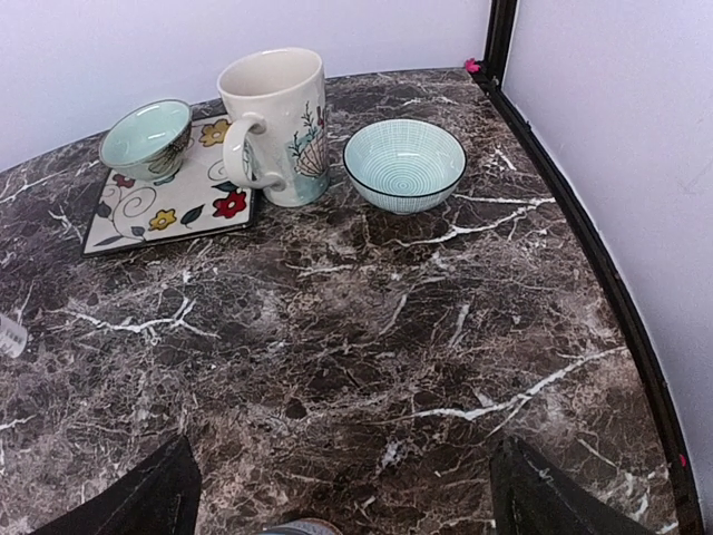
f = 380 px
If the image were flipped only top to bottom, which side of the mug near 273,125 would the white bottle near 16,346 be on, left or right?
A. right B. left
B. left
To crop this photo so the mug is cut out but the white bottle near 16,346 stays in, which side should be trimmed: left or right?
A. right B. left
A. right
